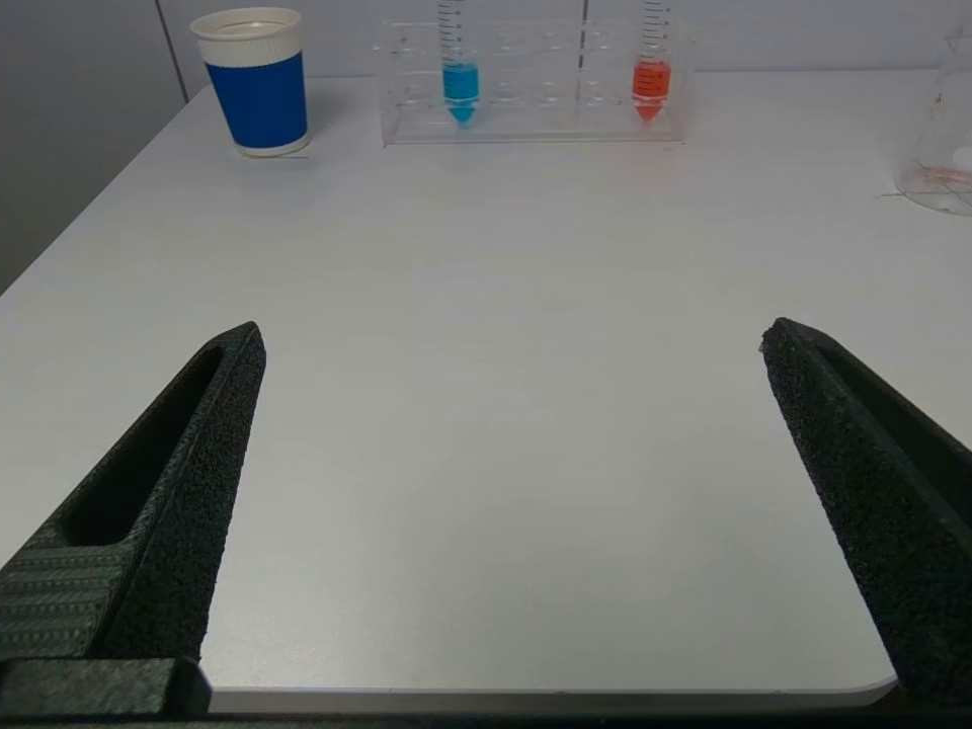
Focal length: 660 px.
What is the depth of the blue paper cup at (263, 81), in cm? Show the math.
Real span ≈ 6.5 cm
Edge pixels: (214, 85), (302, 79)
Span in the image = √((302 − 214)² + (85 − 79)²) = 88 px
Depth = focal length × real span / span in the image = 660 × 6.5 / 88 = 48.8 cm
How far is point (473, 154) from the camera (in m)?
0.510
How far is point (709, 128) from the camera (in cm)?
53.7
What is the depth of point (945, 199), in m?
0.425
